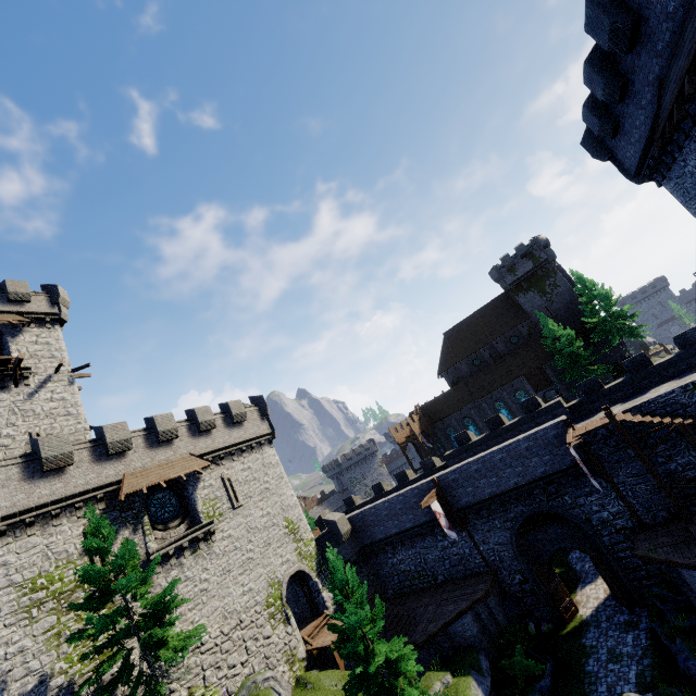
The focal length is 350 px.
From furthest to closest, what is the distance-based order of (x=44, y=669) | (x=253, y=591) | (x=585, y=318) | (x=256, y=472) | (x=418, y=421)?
(x=418, y=421) > (x=585, y=318) > (x=256, y=472) > (x=253, y=591) > (x=44, y=669)

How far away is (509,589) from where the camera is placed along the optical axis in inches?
936

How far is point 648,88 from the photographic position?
1225 cm

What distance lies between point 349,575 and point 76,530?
14.4 meters

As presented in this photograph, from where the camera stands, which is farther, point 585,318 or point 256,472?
point 585,318

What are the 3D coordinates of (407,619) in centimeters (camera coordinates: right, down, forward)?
(407, 1864, 2391)

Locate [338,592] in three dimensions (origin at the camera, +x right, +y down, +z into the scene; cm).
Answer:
(-48, 1280, 1825)

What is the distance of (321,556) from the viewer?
27734 mm

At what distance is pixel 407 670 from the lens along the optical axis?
17.3 m

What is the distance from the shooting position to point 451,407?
50.4m

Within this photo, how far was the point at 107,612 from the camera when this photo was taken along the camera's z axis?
1619 centimetres

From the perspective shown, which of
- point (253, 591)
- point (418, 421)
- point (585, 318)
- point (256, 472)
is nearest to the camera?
point (253, 591)

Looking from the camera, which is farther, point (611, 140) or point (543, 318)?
point (543, 318)

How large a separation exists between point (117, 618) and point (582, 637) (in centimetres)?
2437

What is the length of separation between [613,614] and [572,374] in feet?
90.7

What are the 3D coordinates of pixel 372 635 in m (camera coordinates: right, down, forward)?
(1.19, 13.97, 16.91)

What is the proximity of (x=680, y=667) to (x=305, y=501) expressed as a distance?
66010 mm

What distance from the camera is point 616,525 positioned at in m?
20.5

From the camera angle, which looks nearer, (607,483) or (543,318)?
(607,483)

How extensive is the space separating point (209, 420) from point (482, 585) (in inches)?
869

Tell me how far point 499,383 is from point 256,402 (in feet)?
107

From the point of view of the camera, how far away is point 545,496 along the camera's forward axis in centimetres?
2242

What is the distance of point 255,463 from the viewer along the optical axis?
28031 millimetres
